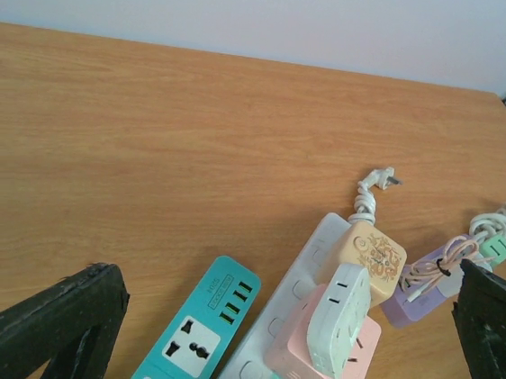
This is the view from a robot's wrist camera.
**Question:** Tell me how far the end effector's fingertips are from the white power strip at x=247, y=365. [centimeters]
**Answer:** around 22.2 centimeters

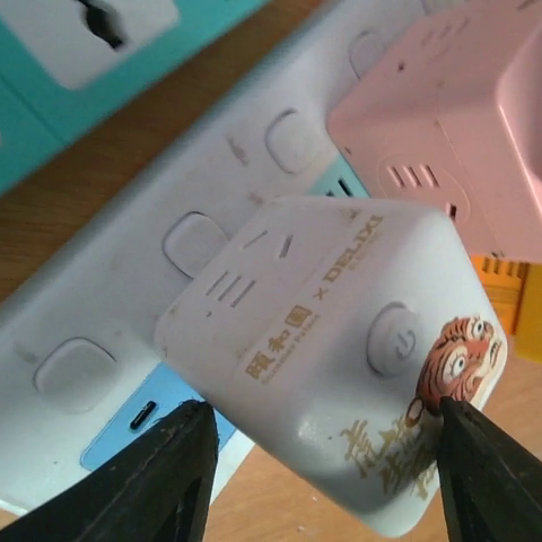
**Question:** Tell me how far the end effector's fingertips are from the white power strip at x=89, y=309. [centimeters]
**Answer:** around 6.0 centimeters

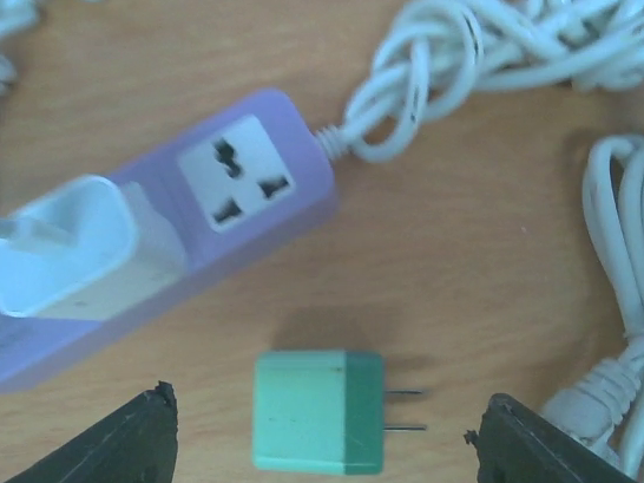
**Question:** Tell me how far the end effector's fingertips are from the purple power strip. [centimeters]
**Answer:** around 13.1 centimeters

